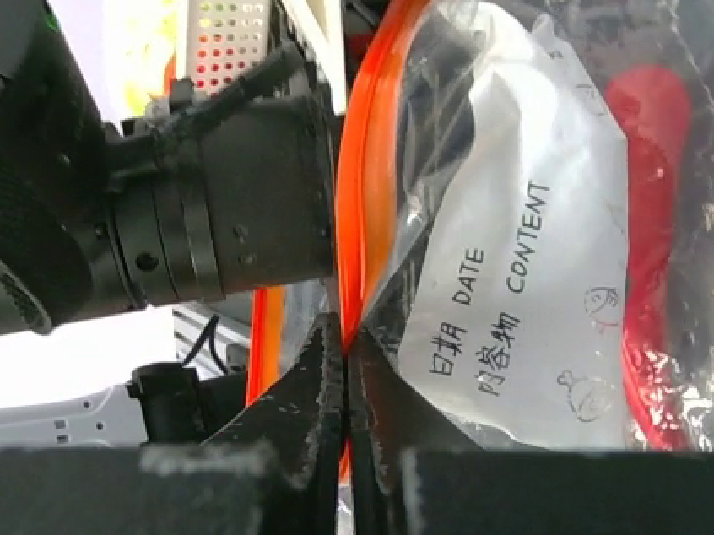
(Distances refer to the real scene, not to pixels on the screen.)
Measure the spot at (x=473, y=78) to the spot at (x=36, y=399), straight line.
approx. 31.2 inches
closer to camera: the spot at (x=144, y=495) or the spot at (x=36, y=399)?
the spot at (x=144, y=495)
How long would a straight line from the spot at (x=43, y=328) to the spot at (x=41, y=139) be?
approx. 2.6 inches
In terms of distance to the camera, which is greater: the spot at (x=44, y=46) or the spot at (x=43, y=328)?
the spot at (x=43, y=328)
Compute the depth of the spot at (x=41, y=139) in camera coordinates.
approx. 5.1 inches
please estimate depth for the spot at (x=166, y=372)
approx. 21.8 inches
